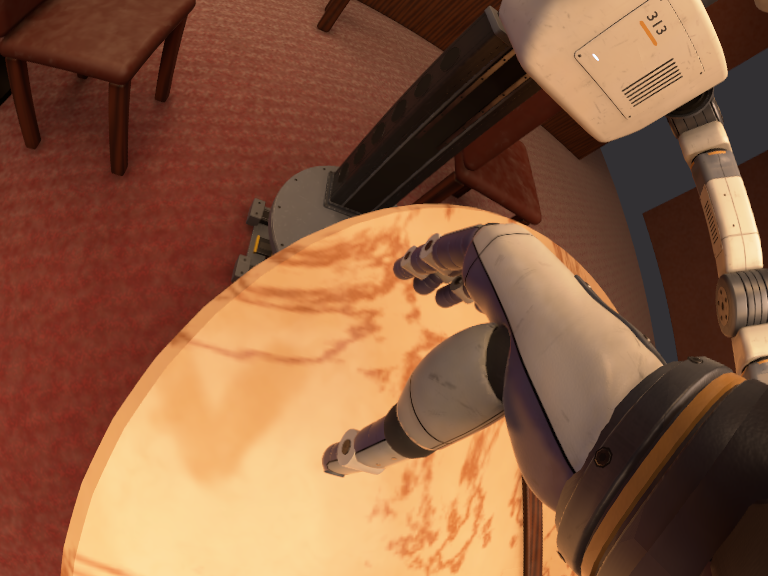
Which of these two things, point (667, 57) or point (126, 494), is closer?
point (126, 494)

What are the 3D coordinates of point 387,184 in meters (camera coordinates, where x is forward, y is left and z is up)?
(0.923, -0.009, 0.265)

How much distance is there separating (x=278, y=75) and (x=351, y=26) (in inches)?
33.48

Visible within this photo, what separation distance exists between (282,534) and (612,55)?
621 mm

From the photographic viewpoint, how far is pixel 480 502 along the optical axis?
35.0 cm

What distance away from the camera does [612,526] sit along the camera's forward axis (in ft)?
0.152

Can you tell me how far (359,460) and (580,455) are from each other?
94 millimetres

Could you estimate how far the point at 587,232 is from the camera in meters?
2.747

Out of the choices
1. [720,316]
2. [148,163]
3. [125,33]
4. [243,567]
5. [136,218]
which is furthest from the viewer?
[148,163]

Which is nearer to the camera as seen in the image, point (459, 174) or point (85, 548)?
point (85, 548)

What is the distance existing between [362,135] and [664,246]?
4.757 metres

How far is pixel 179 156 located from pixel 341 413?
1.144 metres

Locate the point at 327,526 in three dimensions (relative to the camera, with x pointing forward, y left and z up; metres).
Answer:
(0.259, 0.047, -0.197)

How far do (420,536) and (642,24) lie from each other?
2.042 feet

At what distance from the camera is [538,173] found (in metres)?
2.537

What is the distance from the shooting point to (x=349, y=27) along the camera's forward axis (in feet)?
6.127

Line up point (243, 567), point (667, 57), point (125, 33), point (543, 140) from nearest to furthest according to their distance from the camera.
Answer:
point (243, 567) < point (667, 57) < point (125, 33) < point (543, 140)

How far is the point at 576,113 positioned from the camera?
1.453ft

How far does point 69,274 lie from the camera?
0.768 m

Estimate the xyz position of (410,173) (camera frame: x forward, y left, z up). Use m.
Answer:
(0.880, -0.065, 0.282)

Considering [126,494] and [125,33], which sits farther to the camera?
[125,33]

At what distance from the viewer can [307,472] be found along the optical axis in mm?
268

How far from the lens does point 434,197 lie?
125.1cm
